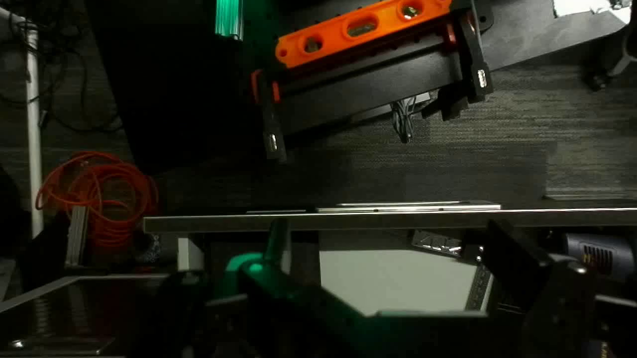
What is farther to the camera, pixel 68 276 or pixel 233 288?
pixel 68 276

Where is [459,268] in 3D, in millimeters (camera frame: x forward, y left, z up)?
(457, -174, -110)

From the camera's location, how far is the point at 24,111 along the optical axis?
1.273m

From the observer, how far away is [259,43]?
42.1 cm

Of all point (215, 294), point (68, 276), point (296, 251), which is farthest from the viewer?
point (68, 276)

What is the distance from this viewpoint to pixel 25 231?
1305 mm

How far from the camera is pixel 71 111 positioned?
1275mm

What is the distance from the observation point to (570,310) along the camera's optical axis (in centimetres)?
8.8

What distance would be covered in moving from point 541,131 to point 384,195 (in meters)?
0.562

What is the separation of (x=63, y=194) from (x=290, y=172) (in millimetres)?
791

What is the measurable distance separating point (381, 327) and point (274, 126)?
334 mm

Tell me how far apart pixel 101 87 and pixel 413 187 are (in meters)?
1.134

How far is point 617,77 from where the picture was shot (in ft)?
3.969

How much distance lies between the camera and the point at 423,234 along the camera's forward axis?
439mm

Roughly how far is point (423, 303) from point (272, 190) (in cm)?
88.2

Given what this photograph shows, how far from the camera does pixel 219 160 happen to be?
1.277 m

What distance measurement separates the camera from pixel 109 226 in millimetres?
1241

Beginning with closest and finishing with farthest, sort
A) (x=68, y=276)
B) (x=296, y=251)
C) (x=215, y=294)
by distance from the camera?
(x=215, y=294), (x=296, y=251), (x=68, y=276)

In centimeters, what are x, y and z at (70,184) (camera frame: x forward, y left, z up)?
(126.2, 86.1, -1.1)

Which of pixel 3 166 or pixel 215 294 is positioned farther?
pixel 3 166

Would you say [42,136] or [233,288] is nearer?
[233,288]

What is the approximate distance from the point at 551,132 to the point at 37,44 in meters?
1.768

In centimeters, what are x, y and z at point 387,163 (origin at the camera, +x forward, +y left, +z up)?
(124.7, -23.1, 6.1)
